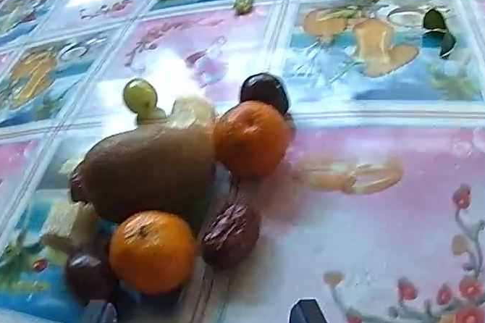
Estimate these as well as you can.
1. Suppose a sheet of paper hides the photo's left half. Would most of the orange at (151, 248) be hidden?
yes
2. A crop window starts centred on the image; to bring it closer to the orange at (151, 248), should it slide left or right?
left
